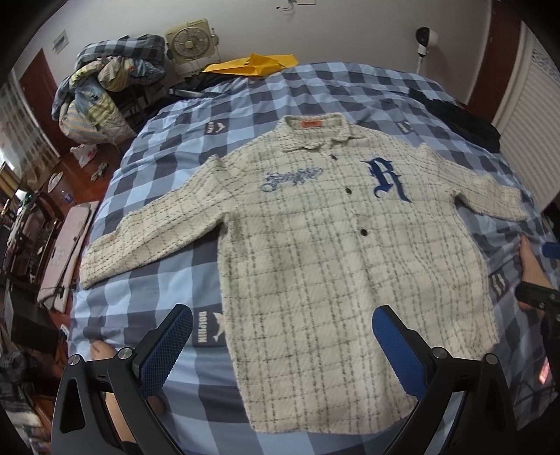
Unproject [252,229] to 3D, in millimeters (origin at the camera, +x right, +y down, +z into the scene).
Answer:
(-55, -24, 376)

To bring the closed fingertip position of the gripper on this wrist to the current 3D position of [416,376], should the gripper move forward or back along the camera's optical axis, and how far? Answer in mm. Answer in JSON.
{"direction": "back", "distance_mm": 71}

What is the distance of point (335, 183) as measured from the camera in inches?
16.85

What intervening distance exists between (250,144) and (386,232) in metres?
0.388

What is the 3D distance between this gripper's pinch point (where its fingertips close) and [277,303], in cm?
20.7

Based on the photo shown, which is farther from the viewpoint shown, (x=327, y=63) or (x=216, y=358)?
(x=327, y=63)

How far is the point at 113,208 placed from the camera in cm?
46.3

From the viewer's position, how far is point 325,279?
1.121 ft

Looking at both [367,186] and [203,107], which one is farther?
[203,107]

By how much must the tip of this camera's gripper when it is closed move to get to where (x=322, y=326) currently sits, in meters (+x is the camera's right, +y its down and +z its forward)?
(0.059, 0.091, 0.174)

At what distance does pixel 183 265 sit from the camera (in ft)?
1.222

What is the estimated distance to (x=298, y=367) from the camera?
280 millimetres

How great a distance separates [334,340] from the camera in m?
0.292

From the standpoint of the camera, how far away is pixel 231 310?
322 mm

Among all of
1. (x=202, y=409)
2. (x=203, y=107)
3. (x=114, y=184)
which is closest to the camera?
(x=202, y=409)

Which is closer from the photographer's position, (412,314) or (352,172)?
(412,314)

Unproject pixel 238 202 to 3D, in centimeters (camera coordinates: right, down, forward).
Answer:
(-8.9, -8.0, 41.1)

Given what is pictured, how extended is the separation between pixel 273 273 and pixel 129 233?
348 mm

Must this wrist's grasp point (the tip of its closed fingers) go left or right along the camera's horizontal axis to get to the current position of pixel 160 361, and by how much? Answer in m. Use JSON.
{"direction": "left", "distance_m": 0.052}

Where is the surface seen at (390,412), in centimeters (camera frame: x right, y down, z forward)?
(16.4, 26.0, 22.2)

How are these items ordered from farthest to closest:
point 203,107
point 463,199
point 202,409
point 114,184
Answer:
point 203,107 > point 114,184 > point 463,199 > point 202,409

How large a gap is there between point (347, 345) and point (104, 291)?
1.638 ft

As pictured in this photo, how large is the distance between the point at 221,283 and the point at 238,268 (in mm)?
39

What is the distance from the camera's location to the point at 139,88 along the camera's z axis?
3.372 ft

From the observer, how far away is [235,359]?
0.929 ft

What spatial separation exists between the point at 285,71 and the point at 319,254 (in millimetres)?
842

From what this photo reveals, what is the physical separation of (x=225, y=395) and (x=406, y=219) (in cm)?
45.1
